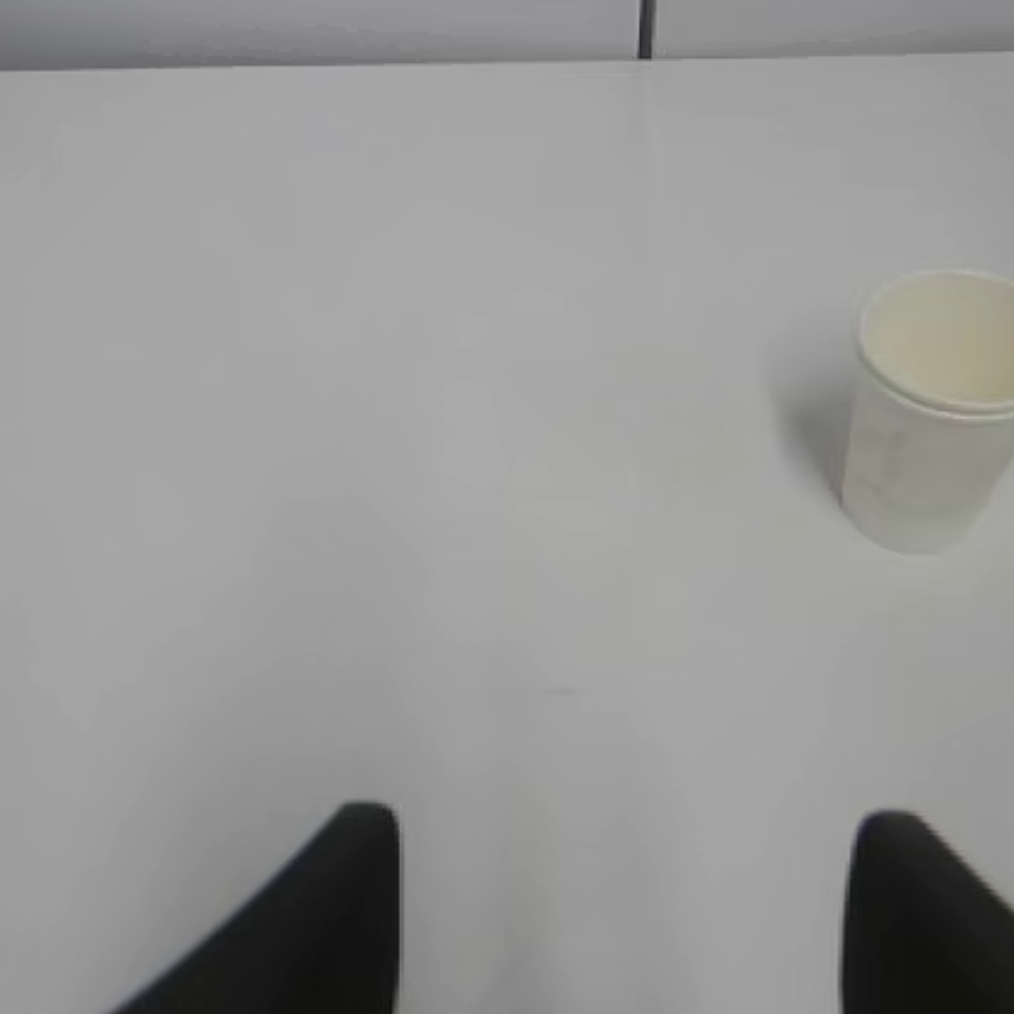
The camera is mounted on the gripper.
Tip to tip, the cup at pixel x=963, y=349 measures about 0.099 m.
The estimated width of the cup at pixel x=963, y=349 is 0.061 m.
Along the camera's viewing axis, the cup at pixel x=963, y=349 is 0.434 m out.
